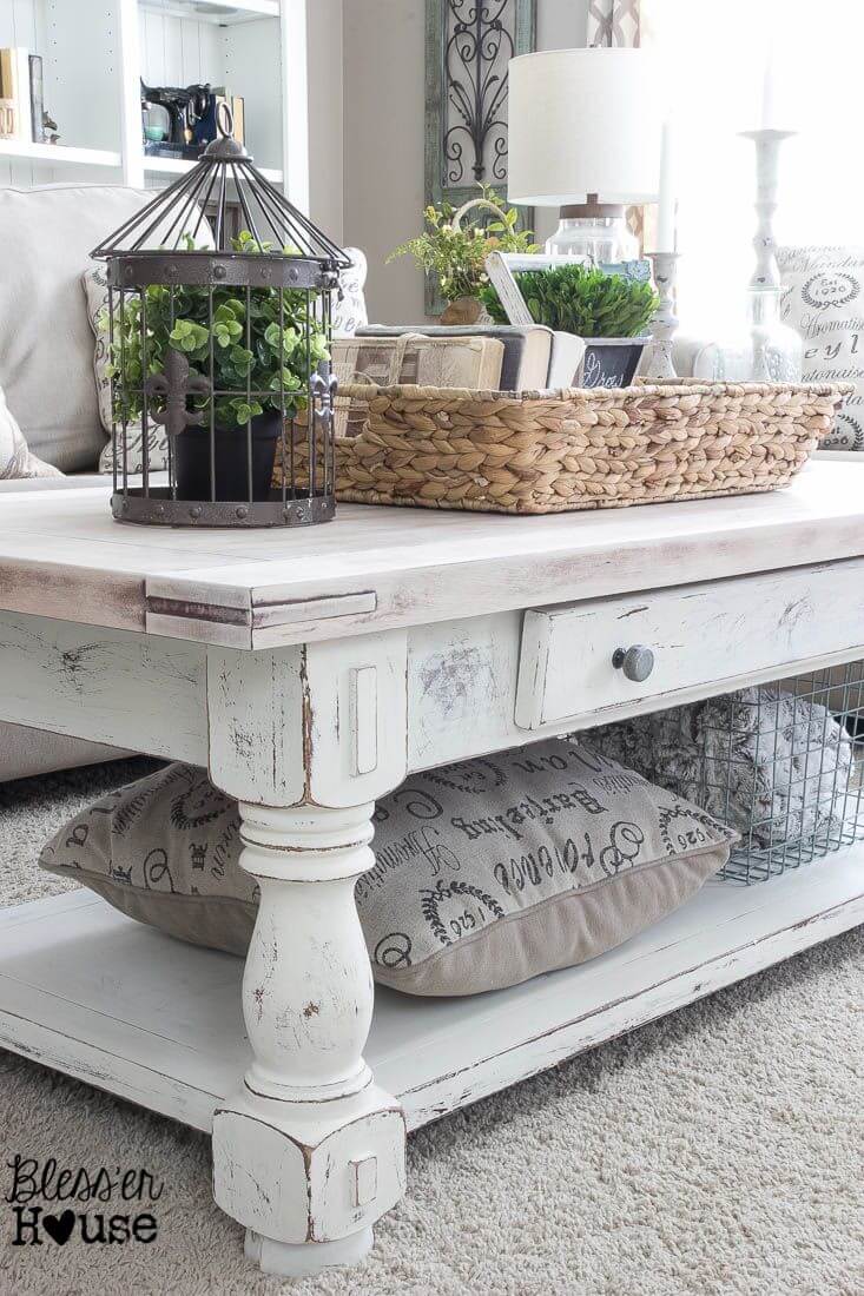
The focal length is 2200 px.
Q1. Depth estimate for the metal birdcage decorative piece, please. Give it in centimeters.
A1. Its depth is about 167 centimeters.

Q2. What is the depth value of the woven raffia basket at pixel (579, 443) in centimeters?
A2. Close to 180 centimeters.

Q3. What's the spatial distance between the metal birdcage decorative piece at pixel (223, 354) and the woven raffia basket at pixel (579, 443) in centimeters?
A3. Straight line: 31 centimeters.

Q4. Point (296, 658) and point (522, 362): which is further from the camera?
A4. The farther one is point (522, 362).

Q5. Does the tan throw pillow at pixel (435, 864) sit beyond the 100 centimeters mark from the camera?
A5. yes

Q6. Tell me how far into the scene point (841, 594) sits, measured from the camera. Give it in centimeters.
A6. The camera is 185 centimeters from point (841, 594).

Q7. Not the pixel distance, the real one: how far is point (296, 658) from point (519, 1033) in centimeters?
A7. Roughly 40 centimeters.

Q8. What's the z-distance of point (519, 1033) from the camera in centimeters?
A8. About 170 centimeters.

